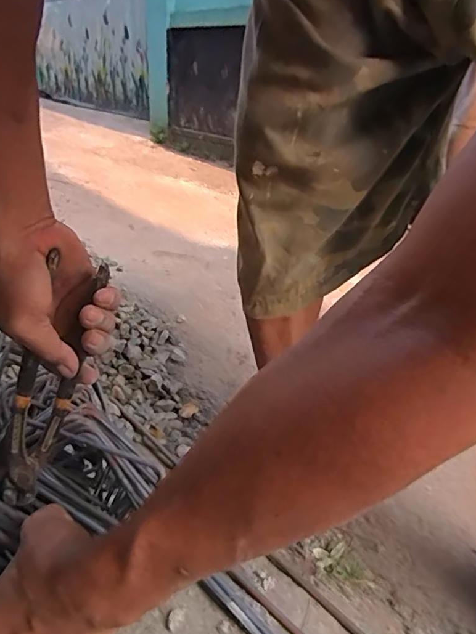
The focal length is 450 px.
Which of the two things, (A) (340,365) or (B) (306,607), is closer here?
(A) (340,365)

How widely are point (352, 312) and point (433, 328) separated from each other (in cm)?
3.9

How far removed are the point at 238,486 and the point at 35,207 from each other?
9.63 inches

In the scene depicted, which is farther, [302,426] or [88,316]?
[88,316]

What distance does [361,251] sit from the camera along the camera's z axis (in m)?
0.526

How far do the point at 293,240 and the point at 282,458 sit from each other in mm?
308

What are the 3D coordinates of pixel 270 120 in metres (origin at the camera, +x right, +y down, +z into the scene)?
(0.027, -0.169, 0.395)

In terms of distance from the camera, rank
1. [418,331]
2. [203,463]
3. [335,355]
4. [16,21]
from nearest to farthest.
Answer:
[418,331] → [335,355] → [203,463] → [16,21]

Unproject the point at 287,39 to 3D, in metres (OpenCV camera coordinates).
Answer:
(0.040, -0.229, 0.382)

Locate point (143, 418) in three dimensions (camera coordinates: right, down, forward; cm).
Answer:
(-16.6, 17.9, 77.0)

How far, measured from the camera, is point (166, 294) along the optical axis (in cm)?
105.9

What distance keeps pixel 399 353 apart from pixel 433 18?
0.316 meters

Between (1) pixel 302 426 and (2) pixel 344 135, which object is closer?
(1) pixel 302 426

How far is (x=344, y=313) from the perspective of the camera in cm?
20.0

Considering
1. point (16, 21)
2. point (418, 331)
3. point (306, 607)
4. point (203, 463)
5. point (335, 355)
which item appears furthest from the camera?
point (306, 607)

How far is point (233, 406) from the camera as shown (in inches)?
8.67

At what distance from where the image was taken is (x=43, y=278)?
31.2 cm

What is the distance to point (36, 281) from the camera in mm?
309

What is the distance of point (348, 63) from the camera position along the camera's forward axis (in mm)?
372

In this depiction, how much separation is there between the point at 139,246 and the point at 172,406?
693mm

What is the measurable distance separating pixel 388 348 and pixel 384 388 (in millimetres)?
16

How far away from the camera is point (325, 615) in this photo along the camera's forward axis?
1.657 feet

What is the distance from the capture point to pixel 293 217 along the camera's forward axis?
1.462ft
